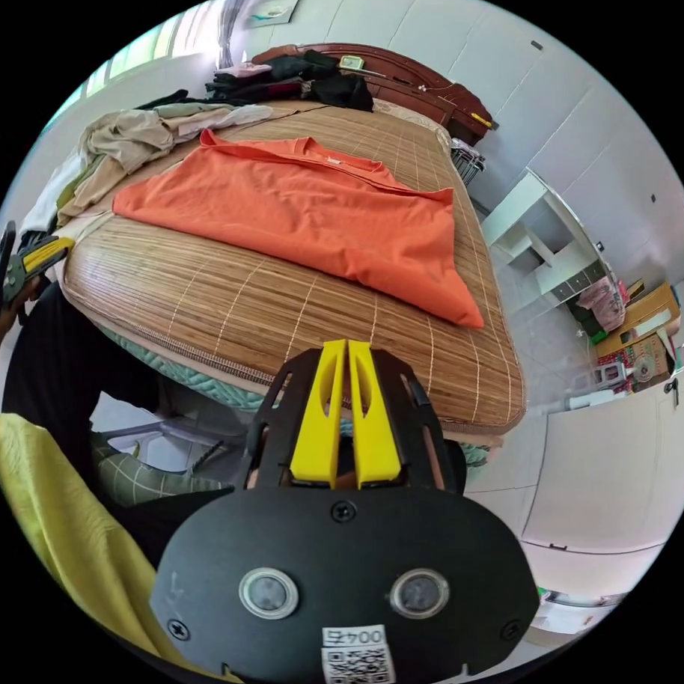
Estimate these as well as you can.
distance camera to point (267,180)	12.8 in.
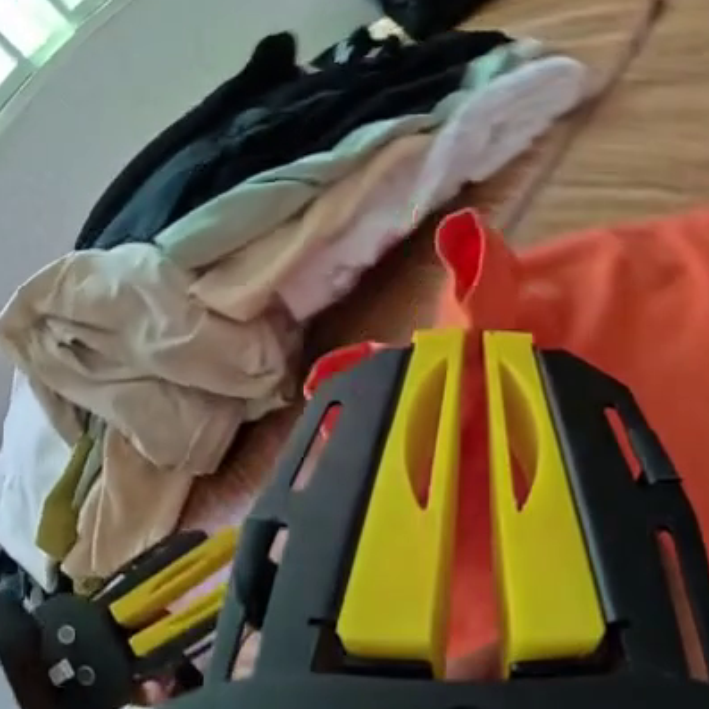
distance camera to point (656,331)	10.6 in.
